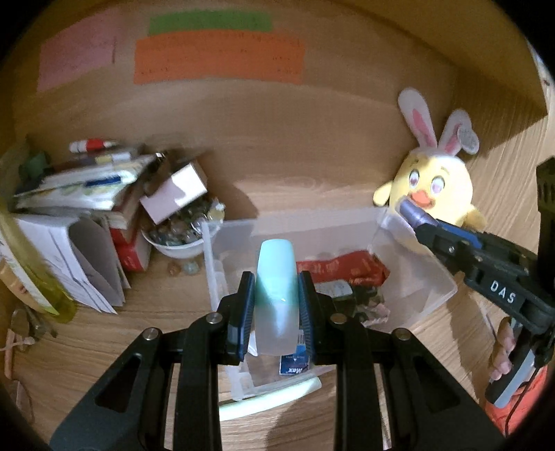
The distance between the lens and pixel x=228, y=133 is 25.1 cm.
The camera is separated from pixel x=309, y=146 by 29.2 cm.
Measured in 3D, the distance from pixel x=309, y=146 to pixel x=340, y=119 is 6.2 cm.
